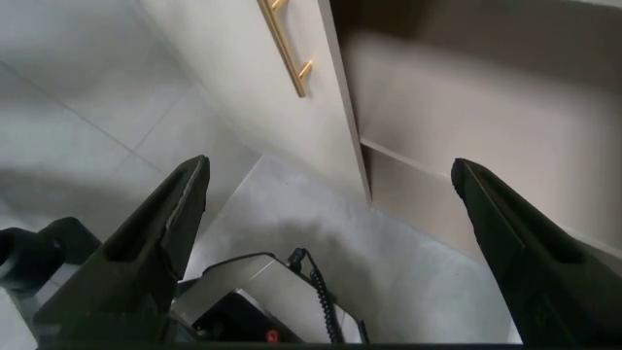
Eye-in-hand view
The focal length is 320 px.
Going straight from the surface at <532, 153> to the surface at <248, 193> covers 78.5 centimeters.
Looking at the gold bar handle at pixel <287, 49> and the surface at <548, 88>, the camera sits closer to the gold bar handle at pixel <287, 49>.
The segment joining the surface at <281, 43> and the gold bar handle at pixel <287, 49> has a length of 1.0 centimeters.
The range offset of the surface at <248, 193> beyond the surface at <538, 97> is 55.8 centimeters.
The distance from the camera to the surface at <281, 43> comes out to 26.9 centimeters.
